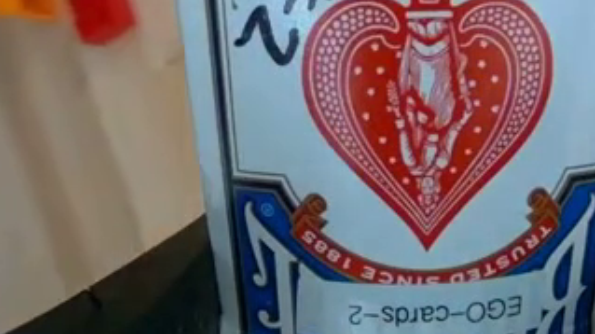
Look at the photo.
Q: Report the depth value at the spot at x=523, y=320. Answer in centimetres. No need to be exact. Say it as you would aloud.
A: nine centimetres
Q: Report the depth value at the spot at x=94, y=146. Answer in centimetres. No need to be exact. Say it as you would aloud.
A: forty centimetres
Q: Report the depth value at the spot at x=278, y=12. Answer in centimetres. No need to be exact. Say it as you would aloud.
A: seven centimetres
Q: Report the depth value at the spot at x=538, y=277. Answer in centimetres. No need to be exact. Say it as you would aloud.
A: eight centimetres
Q: Report the depth value at the spot at x=336, y=13. Answer in centimetres. No need to be exact. Say it as you would aloud.
A: seven centimetres
